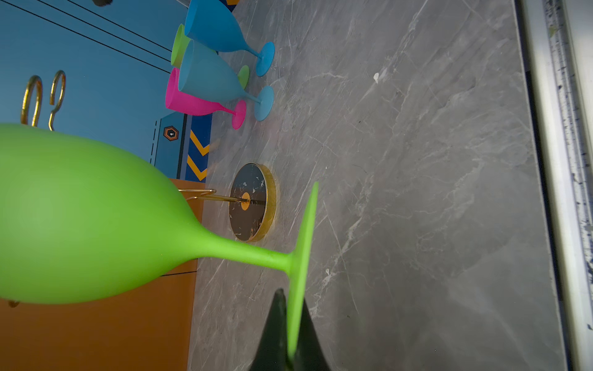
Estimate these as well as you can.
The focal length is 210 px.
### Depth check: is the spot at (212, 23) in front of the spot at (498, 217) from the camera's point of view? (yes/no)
No.

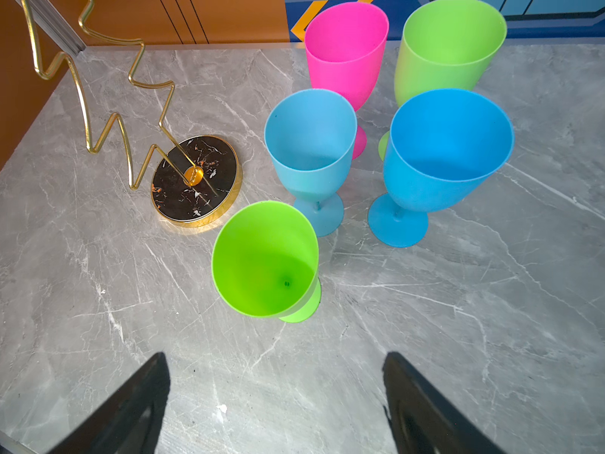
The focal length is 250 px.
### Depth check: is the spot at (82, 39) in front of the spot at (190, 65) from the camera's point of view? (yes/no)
No.

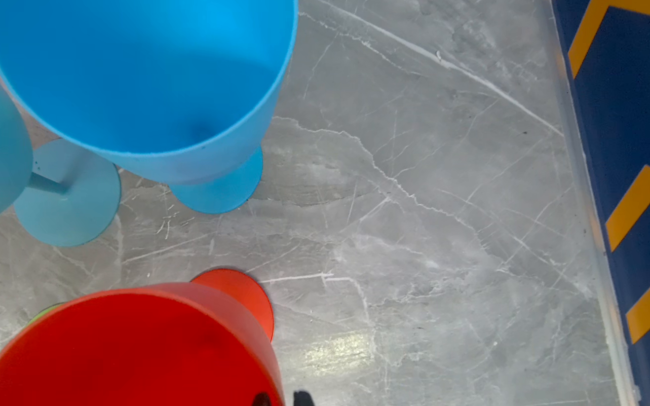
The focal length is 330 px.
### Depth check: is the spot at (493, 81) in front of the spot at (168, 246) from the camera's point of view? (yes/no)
No.

